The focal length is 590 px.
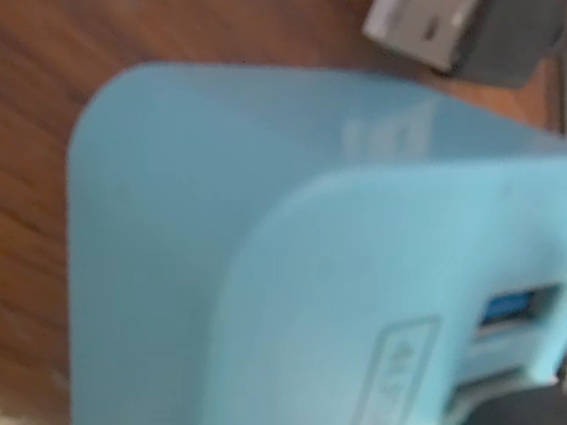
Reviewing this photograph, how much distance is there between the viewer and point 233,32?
0.075 m

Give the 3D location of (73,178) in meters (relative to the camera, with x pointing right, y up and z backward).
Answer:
(-0.024, 0.003, -0.065)

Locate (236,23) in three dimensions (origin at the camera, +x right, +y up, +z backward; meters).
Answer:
(-0.006, 0.020, -0.075)

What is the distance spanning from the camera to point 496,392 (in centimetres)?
7.1

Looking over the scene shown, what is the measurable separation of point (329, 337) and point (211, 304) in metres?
0.013

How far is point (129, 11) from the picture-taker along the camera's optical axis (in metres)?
0.067

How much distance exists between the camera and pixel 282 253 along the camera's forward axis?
0.049 metres

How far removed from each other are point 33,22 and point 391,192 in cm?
3.9

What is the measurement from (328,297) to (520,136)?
0.031m

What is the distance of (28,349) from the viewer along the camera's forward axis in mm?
72

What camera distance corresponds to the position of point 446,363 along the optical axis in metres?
0.066

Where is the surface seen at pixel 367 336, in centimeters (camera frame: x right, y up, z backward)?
(0.8, -1.1, -5.7)

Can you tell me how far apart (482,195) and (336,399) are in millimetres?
23

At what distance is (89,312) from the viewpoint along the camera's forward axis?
63 millimetres

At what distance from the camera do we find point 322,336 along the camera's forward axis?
0.177 feet

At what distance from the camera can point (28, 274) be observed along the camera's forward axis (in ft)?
0.228
